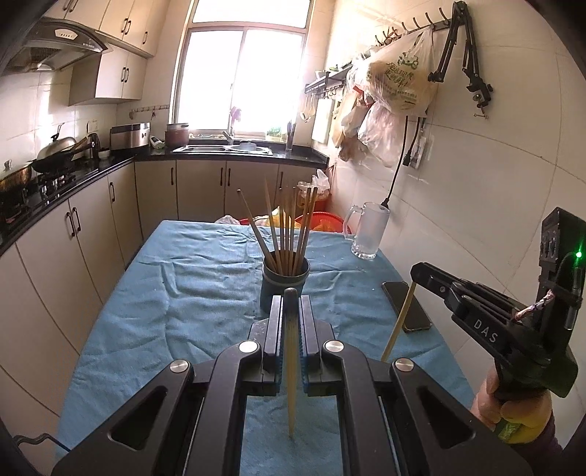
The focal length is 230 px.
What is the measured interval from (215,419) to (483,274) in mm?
614

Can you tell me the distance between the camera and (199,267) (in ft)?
1.606

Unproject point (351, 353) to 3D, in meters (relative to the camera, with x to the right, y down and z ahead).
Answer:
(0.022, 0.040, 0.074)

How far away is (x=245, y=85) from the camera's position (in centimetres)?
168.5

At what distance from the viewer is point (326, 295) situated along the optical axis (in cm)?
48.5

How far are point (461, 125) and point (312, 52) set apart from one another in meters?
1.788

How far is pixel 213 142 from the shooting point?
1.801 m

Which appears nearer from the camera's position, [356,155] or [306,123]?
[356,155]

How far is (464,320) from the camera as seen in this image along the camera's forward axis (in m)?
0.105

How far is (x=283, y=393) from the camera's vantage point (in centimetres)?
27.6

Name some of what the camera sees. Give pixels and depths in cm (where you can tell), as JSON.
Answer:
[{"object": "steel sink", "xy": [220, 148], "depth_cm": 153.6}, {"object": "bright sliding window", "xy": [243, 78]}, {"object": "glass mug", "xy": [368, 230]}, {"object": "table", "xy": [154, 311], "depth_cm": 35.1}, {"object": "black phone", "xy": [417, 314], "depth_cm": 44.6}, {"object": "wrinkled blue cloth", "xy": [190, 278], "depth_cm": 45.3}]

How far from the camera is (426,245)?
630 mm

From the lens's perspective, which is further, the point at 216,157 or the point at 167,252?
the point at 216,157

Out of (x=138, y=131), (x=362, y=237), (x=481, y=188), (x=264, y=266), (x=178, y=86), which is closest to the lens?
(x=264, y=266)

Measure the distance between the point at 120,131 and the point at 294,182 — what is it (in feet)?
4.571

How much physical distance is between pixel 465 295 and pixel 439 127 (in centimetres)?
67.4

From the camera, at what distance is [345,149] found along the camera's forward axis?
44.51 inches

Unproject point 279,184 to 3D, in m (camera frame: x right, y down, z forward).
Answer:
(-0.086, -0.429, 1.586)
